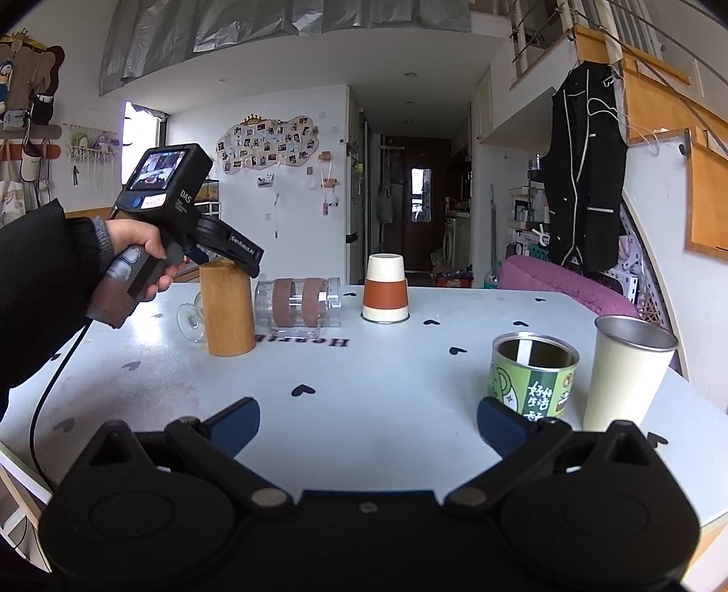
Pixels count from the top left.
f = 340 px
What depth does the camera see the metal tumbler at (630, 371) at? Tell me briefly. Close to 20.0 centimeters.
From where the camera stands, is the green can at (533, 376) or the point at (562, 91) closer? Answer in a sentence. The closer one is the green can at (533, 376).
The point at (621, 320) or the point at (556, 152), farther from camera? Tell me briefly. The point at (556, 152), I'd say.
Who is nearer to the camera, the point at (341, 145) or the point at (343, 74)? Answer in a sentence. The point at (343, 74) is closer.
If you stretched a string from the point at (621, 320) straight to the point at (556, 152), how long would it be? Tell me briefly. 97.0 centimeters or so.
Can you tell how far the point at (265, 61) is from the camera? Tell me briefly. Depth: 166.5 centimeters.
